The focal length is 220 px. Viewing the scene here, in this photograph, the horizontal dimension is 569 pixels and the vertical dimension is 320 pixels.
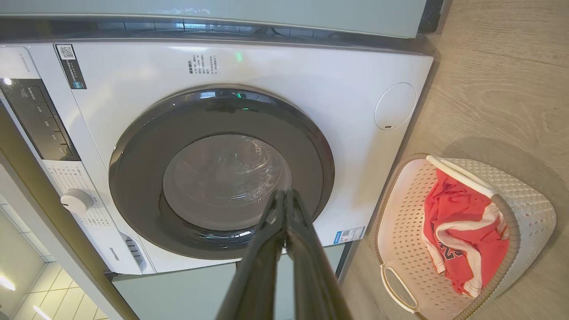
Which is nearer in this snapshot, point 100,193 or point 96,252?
point 100,193

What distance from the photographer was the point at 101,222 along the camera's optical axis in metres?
0.525

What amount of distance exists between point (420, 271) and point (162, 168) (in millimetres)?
603

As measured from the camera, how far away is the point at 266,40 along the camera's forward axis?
0.402 meters

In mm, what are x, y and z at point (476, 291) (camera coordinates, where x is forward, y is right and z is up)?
(363, 341, -233)

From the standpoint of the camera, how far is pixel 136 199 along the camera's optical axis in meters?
0.472

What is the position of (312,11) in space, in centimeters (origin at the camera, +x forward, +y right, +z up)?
(38.6, 5.4, 26.3)

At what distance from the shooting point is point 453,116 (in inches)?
18.77

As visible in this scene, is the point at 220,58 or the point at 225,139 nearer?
the point at 220,58

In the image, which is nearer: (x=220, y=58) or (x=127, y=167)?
(x=220, y=58)

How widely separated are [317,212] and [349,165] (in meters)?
0.149

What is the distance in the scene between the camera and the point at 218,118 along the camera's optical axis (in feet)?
1.310

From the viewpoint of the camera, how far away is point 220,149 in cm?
49.8

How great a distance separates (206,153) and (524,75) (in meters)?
0.617

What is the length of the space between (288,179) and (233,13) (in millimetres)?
363

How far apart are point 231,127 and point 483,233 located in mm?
473

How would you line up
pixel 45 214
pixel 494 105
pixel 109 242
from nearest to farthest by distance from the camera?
pixel 494 105 → pixel 45 214 → pixel 109 242

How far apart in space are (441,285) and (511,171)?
26.5 cm

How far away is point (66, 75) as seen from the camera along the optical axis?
34.7cm

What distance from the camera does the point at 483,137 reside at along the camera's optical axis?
416mm

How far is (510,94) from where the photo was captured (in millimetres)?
369

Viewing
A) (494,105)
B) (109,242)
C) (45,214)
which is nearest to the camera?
(494,105)

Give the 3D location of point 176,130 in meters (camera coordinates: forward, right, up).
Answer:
(0.403, -0.195, 0.052)
